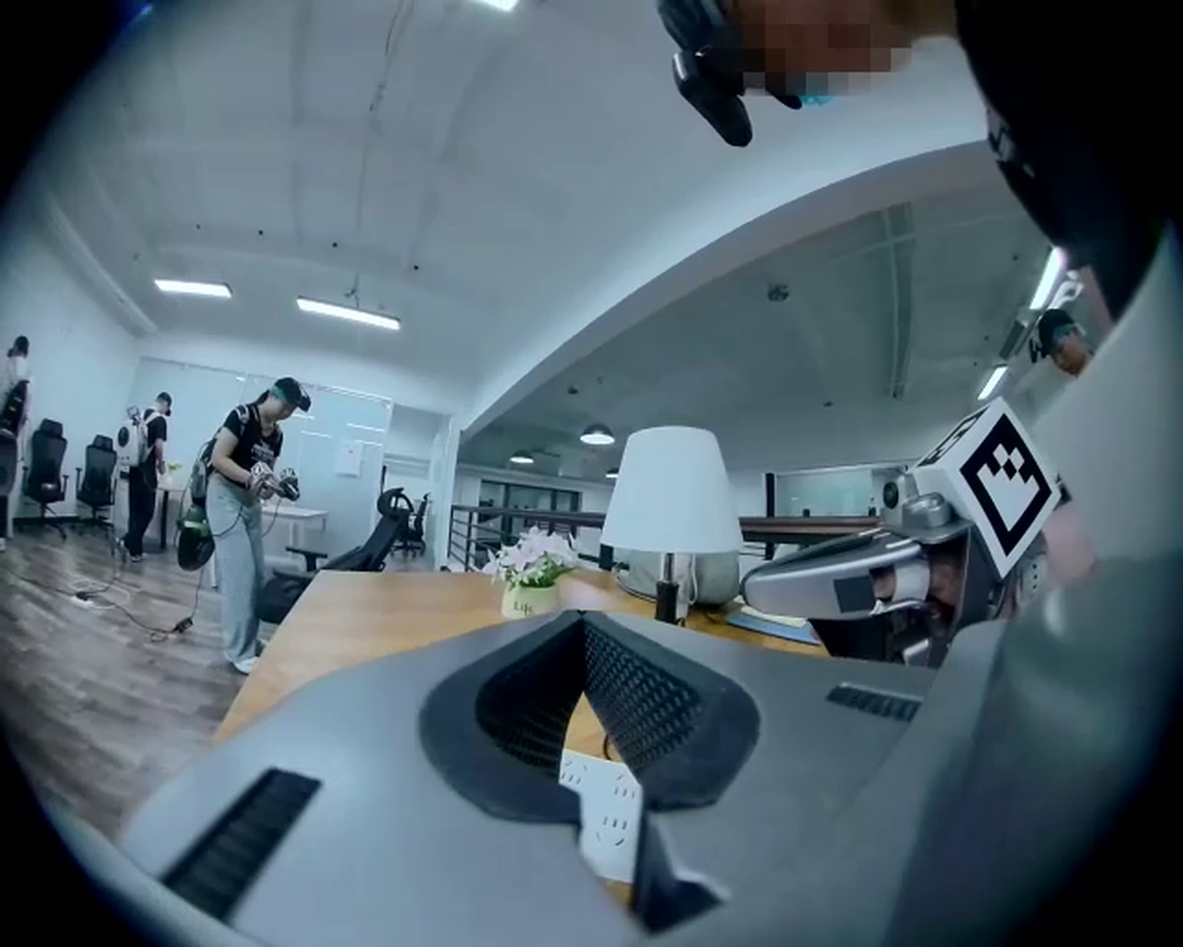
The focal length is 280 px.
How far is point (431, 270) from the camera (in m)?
2.525
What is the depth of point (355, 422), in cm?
300.1
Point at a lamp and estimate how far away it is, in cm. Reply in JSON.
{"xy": [671, 504], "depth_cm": 32.7}
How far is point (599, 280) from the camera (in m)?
1.644
